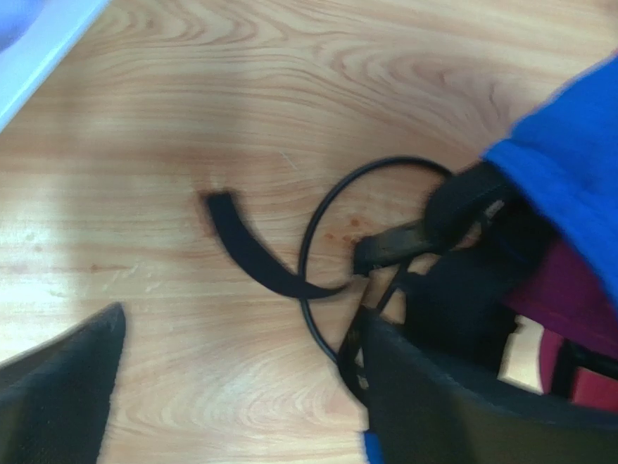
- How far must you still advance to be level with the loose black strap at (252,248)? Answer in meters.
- 0.092 m.
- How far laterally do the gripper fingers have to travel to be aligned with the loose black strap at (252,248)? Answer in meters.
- Right: 0.005 m.
